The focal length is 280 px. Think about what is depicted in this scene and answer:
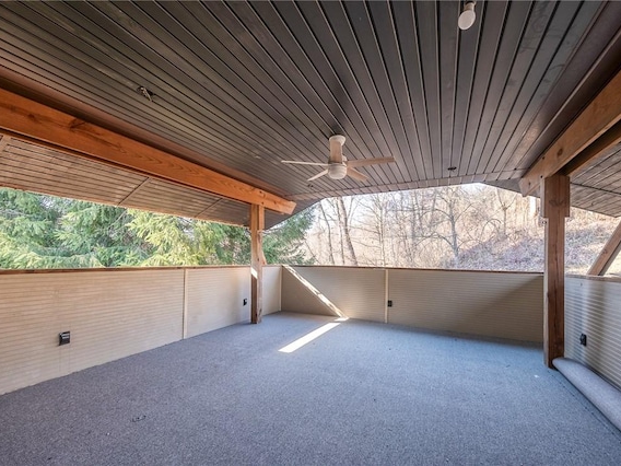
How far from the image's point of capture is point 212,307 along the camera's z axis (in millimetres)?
4774

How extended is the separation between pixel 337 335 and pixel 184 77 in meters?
3.83

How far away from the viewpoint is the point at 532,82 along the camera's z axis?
190cm

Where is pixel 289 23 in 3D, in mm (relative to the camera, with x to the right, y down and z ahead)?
(-114, -1143, 1528)

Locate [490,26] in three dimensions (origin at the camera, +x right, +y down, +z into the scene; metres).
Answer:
(0.98, -1.12, 1.47)

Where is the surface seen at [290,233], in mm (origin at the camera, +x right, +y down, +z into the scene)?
(-662, 21, 9363)

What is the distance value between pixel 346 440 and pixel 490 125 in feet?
9.65

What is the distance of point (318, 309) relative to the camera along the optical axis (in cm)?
590

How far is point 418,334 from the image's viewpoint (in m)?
4.41

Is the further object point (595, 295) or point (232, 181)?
point (232, 181)

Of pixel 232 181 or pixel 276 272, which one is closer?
pixel 232 181

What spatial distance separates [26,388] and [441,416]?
12.0 ft

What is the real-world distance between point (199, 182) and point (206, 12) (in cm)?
267

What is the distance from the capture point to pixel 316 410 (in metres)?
2.25

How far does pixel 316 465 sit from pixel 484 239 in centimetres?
941

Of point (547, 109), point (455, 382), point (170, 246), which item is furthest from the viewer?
point (170, 246)

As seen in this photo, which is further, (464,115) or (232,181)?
(232,181)

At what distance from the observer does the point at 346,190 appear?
510 centimetres

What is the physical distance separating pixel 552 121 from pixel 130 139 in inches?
165

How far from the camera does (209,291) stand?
472 centimetres

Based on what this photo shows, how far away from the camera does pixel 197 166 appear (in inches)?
152

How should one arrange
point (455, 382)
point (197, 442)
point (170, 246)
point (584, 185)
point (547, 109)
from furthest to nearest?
point (170, 246) → point (584, 185) → point (455, 382) → point (547, 109) → point (197, 442)

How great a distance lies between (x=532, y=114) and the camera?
2349mm
